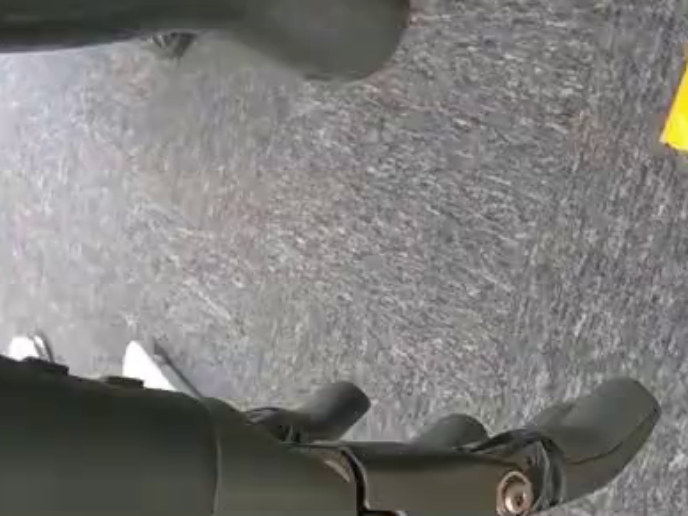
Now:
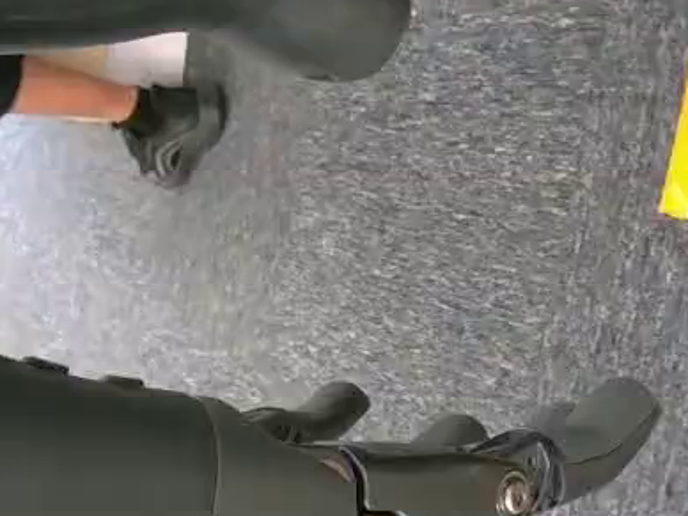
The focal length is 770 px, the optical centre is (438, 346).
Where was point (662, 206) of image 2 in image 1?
[664, 135]
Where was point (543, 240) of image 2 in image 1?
[542, 156]
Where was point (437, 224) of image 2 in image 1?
[437, 127]
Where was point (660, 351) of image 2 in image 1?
[642, 282]
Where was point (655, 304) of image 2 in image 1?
[644, 234]
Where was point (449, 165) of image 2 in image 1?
[456, 67]
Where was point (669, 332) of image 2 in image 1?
[653, 264]
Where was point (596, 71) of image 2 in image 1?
out of view
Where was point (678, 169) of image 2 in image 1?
[685, 99]
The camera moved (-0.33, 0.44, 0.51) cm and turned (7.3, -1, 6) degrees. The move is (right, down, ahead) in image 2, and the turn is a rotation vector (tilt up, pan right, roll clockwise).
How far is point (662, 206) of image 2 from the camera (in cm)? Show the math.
Same point in image 1: (664, 135)
Lens distortion: small
With the camera's turn undone = (664, 135) rotated by (-7.3, 1, -6) degrees = (654, 214)
Disparity in x = 654 - 662 = -8 px, too small to triangulate
Depth by eye ≈ 49.7 cm
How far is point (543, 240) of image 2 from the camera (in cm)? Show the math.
Same point in image 1: (542, 156)
Lens distortion: small
With the camera's turn undone = (542, 156) rotated by (-7.3, 1, -6) degrees = (538, 247)
Disparity in y = 247 - 240 = 7 px, too small to triangulate
Depth by eye ≈ 57.0 cm
